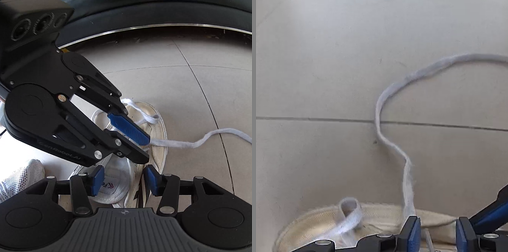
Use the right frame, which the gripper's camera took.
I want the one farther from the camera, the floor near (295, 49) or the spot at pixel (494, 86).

the floor near (295, 49)

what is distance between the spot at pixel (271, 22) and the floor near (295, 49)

142 millimeters

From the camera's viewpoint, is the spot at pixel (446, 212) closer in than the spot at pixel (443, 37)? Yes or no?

yes

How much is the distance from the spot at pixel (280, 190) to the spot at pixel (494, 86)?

269 millimeters

